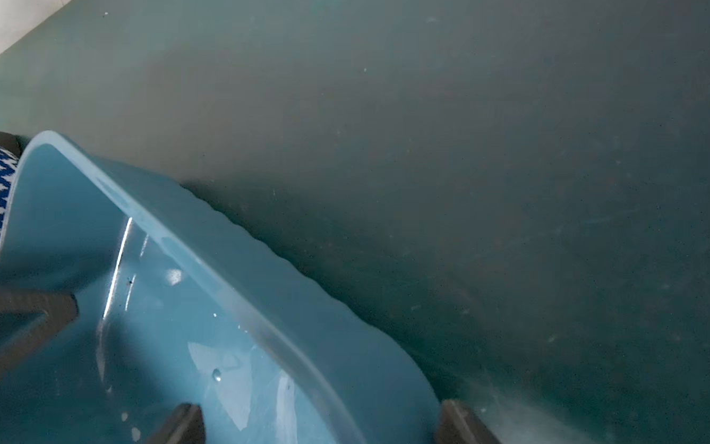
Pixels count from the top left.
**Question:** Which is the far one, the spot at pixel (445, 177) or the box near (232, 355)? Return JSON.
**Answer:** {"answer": "box near (232, 355)"}

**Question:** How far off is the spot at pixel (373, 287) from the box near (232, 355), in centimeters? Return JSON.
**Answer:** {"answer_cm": 8.1}

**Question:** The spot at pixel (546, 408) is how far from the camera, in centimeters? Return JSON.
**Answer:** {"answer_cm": 11.4}

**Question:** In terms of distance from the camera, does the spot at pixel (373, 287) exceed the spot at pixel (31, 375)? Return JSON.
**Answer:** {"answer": false}

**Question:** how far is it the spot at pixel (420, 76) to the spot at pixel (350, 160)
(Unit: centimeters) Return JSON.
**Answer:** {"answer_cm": 4.0}

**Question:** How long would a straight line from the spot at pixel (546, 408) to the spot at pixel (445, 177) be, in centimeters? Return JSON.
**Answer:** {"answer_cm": 7.3}

